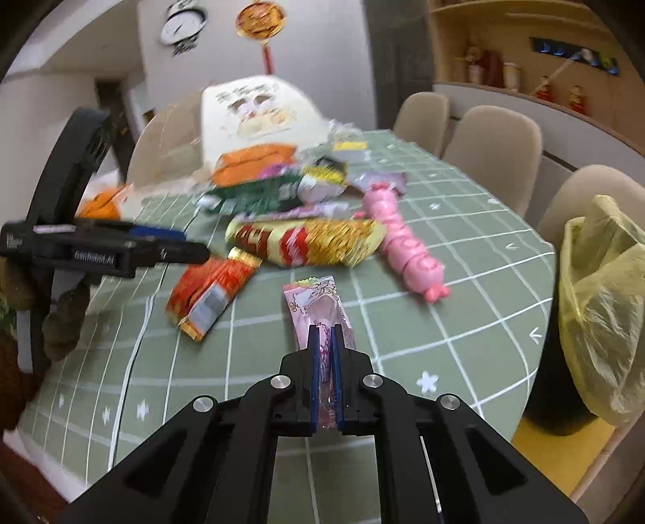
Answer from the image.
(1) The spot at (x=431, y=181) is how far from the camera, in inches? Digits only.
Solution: 13.0
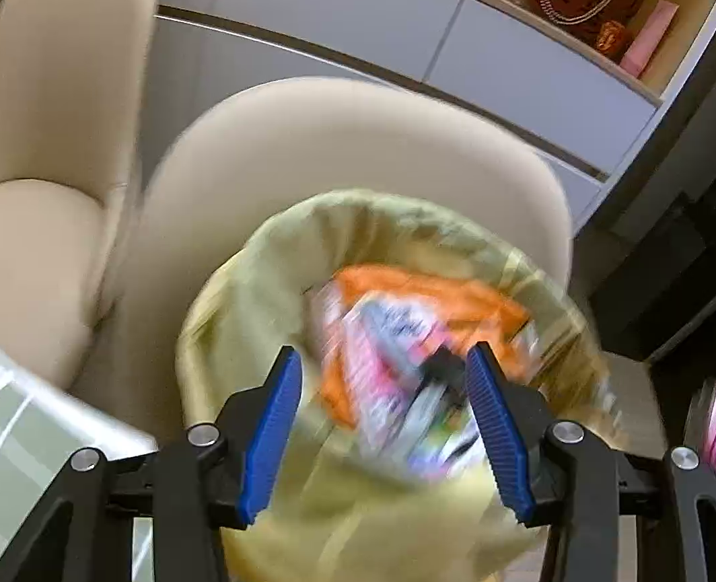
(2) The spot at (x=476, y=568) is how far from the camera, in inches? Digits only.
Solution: 6.0
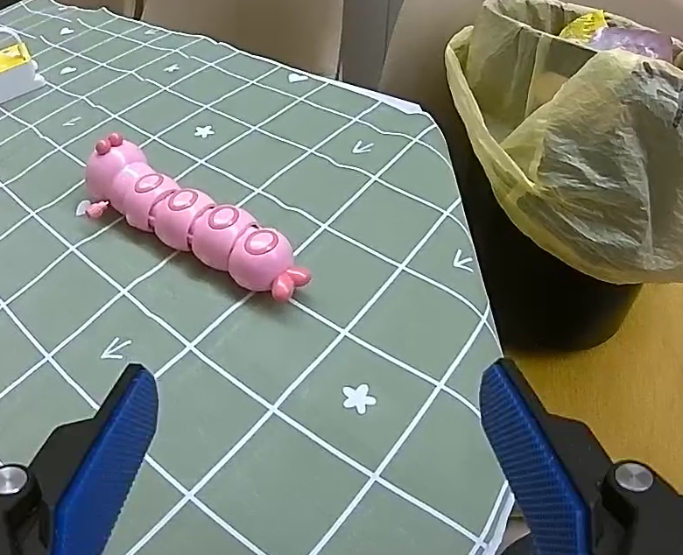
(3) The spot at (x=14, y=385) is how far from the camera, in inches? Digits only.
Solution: 8.1
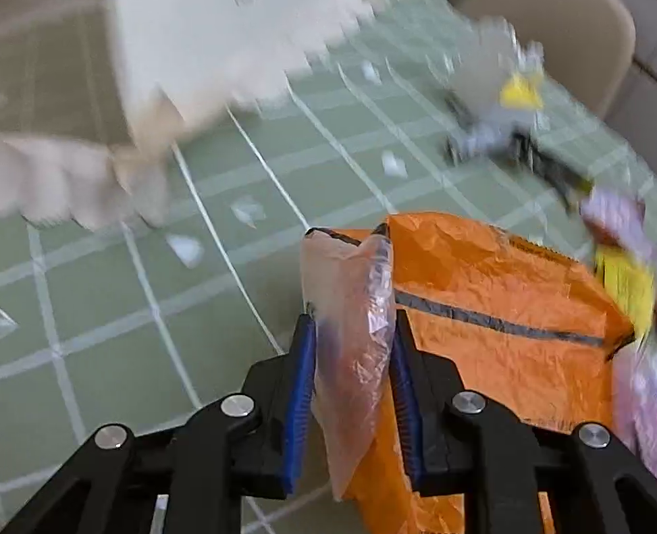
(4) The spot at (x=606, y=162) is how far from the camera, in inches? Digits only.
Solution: 12.9
